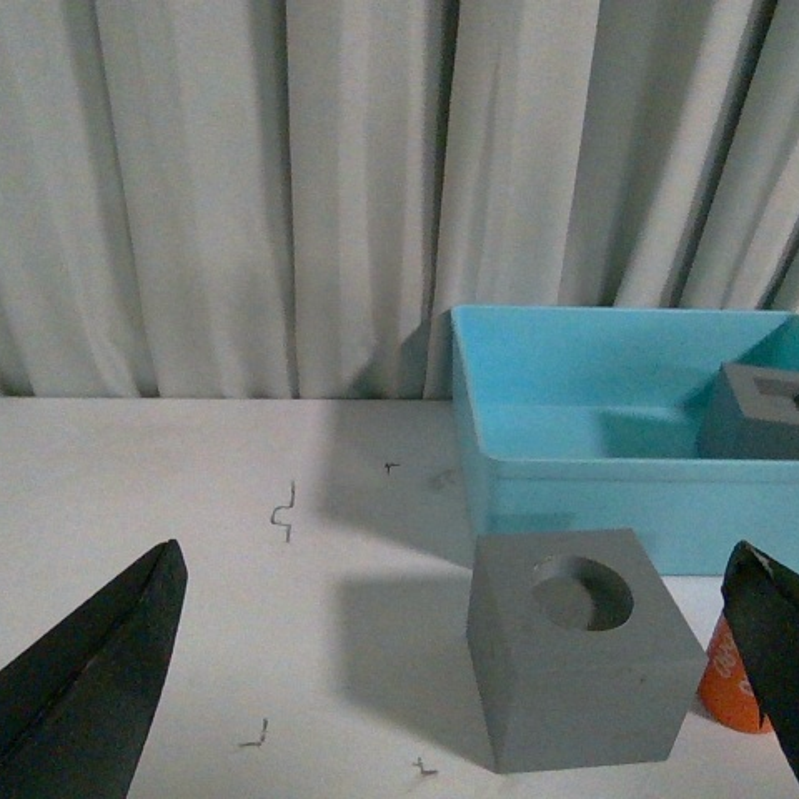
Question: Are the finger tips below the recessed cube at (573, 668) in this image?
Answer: no

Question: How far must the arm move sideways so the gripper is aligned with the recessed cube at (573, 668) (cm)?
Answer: 7.6 cm to the right

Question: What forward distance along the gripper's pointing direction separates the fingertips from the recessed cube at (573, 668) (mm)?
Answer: about 117 mm

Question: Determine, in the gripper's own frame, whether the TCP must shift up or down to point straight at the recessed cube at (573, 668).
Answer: down

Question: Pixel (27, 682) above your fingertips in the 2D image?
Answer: no

